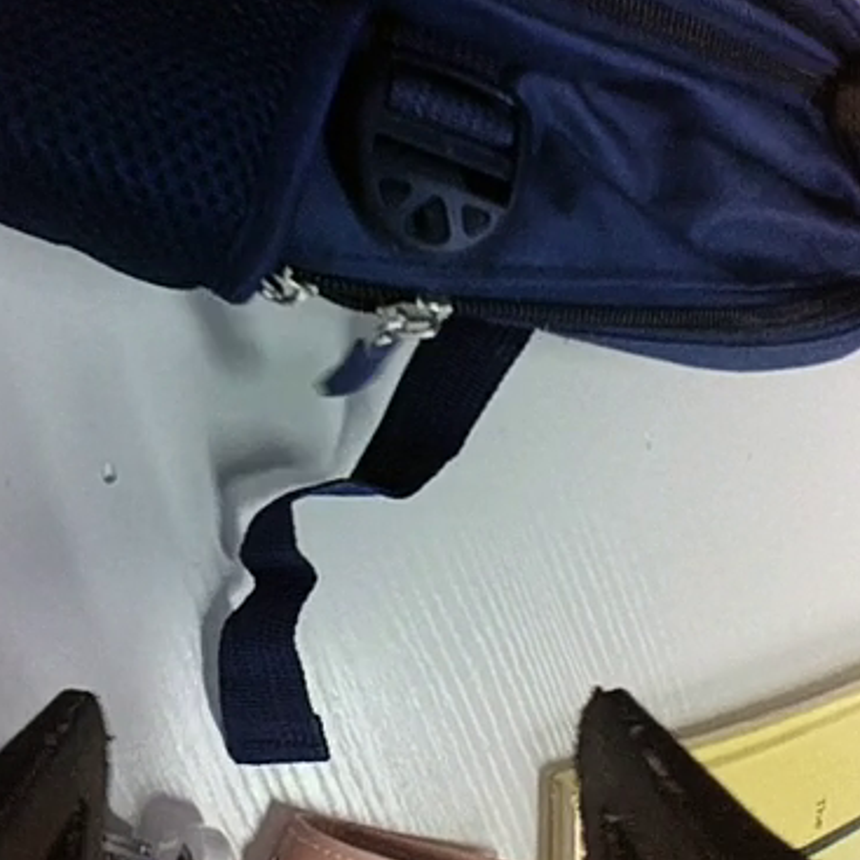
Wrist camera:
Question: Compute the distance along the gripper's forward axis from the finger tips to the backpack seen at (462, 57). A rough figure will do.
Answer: 8 centimeters along the approach axis.

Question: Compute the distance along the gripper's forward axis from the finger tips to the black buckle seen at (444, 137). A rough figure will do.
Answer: 8 centimeters along the approach axis.

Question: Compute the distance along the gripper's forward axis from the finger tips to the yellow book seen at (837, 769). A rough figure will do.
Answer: 8 centimeters along the approach axis.

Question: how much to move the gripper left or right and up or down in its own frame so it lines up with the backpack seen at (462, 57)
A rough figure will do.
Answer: In the gripper's own frame, pointing the fingers straight at the backpack seen at (462, 57) calls for a shift of 2 centimeters right and 7 centimeters up.

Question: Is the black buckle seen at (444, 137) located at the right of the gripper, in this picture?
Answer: Yes

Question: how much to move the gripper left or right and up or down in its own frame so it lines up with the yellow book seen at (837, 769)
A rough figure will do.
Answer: The alignment correction needed for the yellow book seen at (837, 769) in the tool frame is 19 centimeters right and 17 centimeters down.

